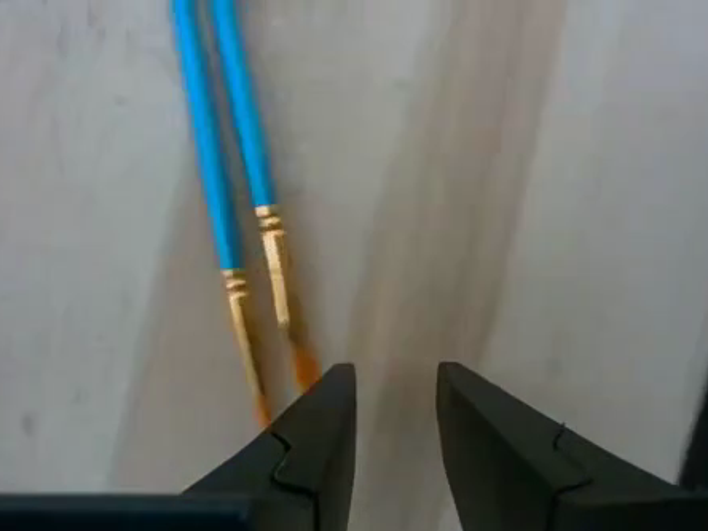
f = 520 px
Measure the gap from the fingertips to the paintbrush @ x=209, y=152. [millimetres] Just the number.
63
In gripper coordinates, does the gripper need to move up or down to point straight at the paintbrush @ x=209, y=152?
up
